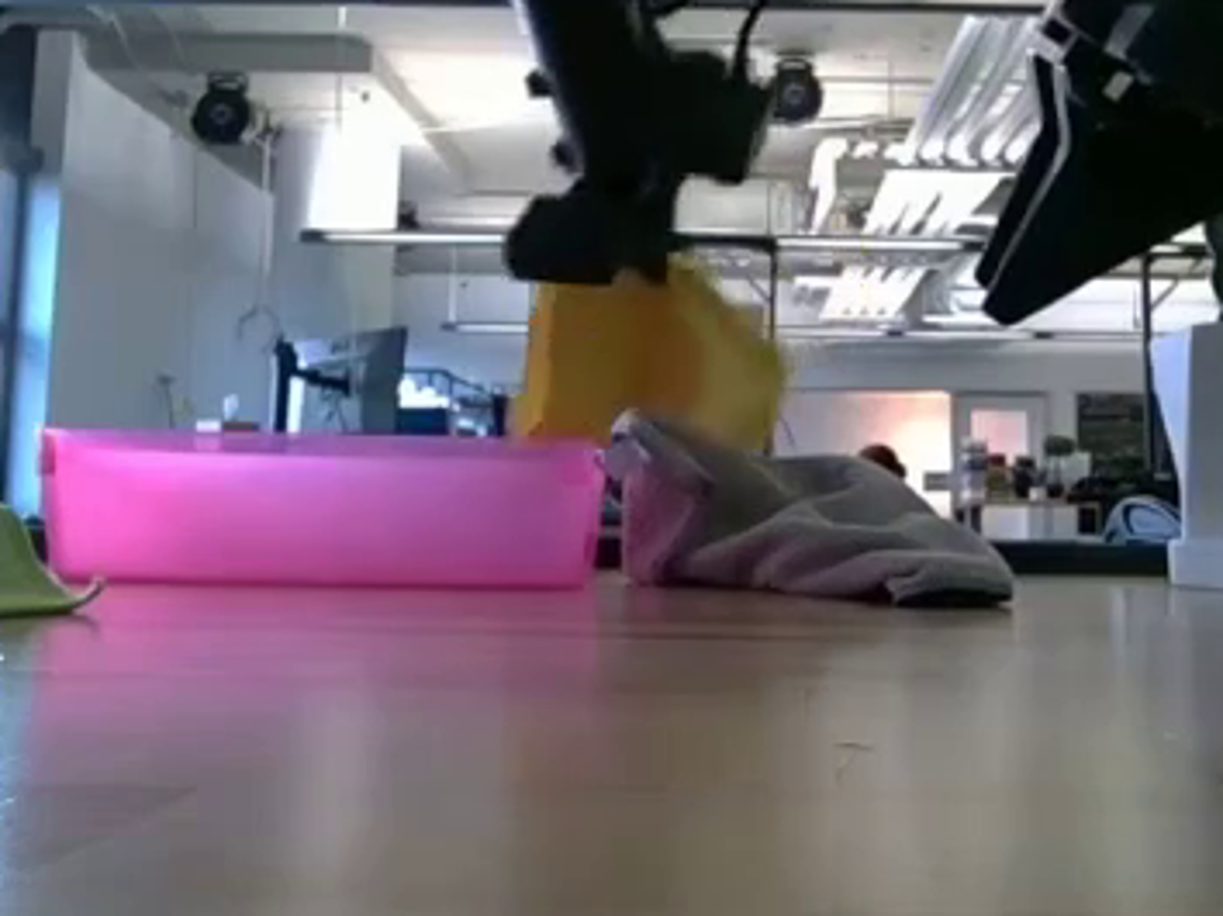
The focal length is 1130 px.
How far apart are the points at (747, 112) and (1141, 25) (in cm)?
33.5
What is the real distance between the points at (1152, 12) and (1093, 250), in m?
0.09
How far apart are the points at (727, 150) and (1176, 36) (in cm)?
32.9
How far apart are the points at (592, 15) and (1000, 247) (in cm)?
25.3
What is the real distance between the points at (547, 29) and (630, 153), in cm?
7.2
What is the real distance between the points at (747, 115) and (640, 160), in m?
0.06
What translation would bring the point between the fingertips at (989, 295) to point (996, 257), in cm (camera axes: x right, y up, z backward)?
0.5, 1.4, -1.2
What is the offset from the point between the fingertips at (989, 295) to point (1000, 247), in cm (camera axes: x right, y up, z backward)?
0.6, 1.7, -1.1
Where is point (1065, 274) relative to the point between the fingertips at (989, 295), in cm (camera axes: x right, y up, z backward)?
1.4, 0.3, 3.3
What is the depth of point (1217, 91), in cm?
24.4
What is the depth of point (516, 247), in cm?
55.2
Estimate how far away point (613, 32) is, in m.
0.54
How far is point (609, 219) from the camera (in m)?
0.55
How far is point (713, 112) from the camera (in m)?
0.56
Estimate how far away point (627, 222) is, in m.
0.56
